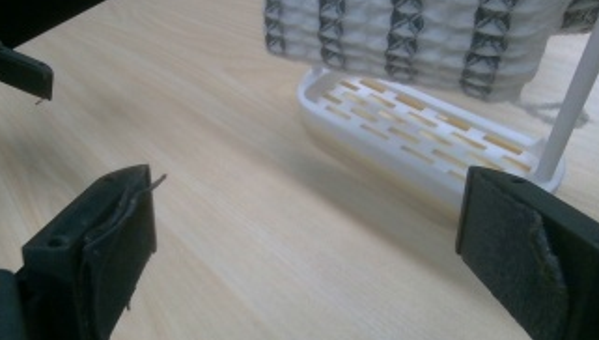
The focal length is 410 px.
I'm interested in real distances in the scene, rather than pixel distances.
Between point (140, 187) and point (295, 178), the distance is 18.1 cm.
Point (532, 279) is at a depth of 7.8 cm.
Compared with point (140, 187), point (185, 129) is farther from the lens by 22.7 cm.
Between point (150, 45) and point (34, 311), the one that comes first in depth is point (34, 311).
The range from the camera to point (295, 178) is 26.3 cm.
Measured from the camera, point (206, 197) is 26.2 cm away.
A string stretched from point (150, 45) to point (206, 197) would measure 23.1 cm.
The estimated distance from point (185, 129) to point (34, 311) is 26.2 cm.
